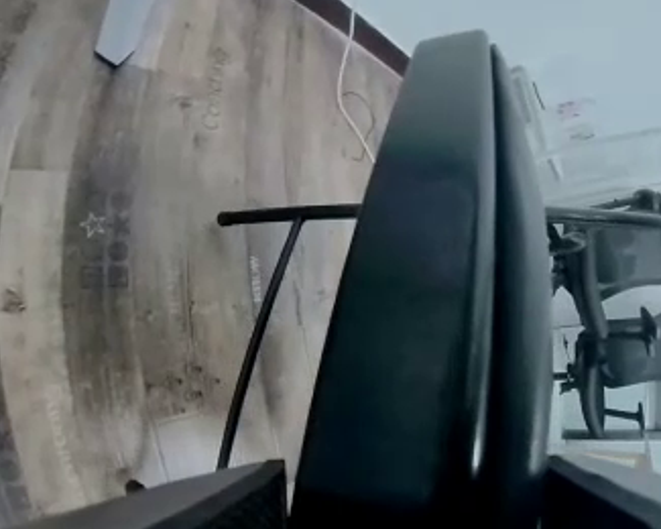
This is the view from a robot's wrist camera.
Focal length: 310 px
depth of the spot at <145, 422> (m) ... 0.417
measured depth of the spot at <251, 72> (m) ... 0.686
the spot at <631, 367> → the spot at <251, 72> length (m) ... 2.279
camera-to-spot at <653, 245> distance (m) ... 1.101
